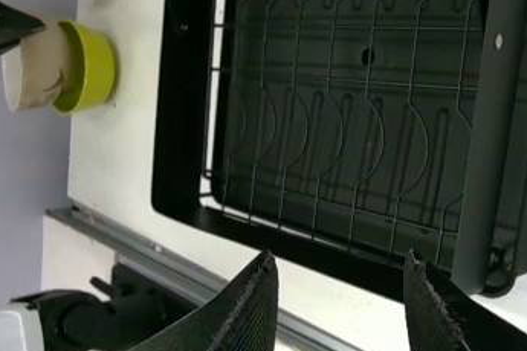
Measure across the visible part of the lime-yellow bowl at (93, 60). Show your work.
True size ≈ 9.5 cm
Opposite edges: (83, 109), (89, 28)
Size in pixels = √((89 − 83)² + (109 − 28)²) = 81 px
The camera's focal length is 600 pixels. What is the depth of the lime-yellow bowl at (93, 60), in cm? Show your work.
Distance from the camera = focal length × true size ÷ size in pixels = 600 × 9.5 ÷ 81 = 70.4 cm
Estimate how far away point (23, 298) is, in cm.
58.0
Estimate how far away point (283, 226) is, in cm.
49.8
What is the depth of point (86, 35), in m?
0.697
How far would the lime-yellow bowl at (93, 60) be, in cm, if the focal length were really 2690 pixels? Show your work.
Distance from the camera = focal length × true size ÷ size in pixels = 2690 × 9.5 ÷ 81 = 315.5 cm
